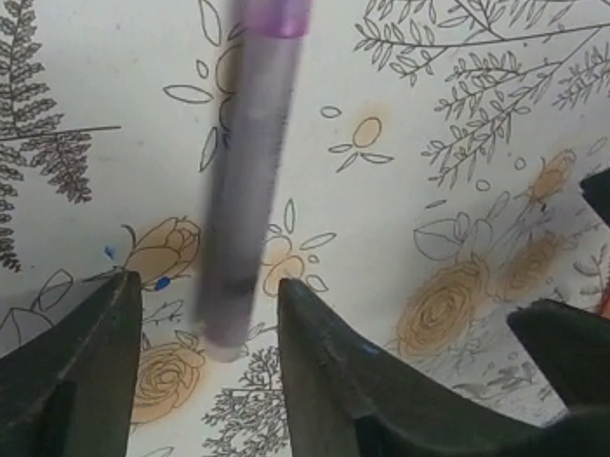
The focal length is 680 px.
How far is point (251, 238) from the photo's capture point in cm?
16.0

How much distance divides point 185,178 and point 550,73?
0.381 ft

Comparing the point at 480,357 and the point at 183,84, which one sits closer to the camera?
the point at 183,84

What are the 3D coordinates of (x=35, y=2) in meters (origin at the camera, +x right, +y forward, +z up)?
(-0.044, 0.105, 0.037)

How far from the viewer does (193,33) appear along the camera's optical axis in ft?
0.412

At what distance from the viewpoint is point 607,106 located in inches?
9.03

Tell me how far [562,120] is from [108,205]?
14.7cm

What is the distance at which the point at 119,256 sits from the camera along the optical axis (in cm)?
14.2

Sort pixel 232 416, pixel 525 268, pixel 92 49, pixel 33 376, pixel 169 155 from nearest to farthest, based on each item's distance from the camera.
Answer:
pixel 33 376 → pixel 92 49 → pixel 169 155 → pixel 232 416 → pixel 525 268

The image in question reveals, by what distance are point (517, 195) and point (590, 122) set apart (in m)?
0.033

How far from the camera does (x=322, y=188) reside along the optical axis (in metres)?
0.169

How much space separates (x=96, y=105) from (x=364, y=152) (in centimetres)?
7.3

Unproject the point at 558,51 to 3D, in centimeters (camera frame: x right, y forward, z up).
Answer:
(7.0, 19.8, 4.9)

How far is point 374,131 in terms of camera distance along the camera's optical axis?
169 mm

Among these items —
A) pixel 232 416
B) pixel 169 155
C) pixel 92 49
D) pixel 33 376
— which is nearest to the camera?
pixel 33 376

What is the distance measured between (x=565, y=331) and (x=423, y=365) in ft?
0.265

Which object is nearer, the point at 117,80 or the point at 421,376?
the point at 421,376

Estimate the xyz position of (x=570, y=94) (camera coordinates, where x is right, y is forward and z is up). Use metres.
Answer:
(0.078, 0.213, 0.040)

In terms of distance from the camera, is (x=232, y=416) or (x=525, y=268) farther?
(x=525, y=268)

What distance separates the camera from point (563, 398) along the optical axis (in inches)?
7.28

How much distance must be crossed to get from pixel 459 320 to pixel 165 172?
0.142 meters

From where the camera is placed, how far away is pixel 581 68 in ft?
0.686

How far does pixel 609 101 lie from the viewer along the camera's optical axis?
22.9 cm
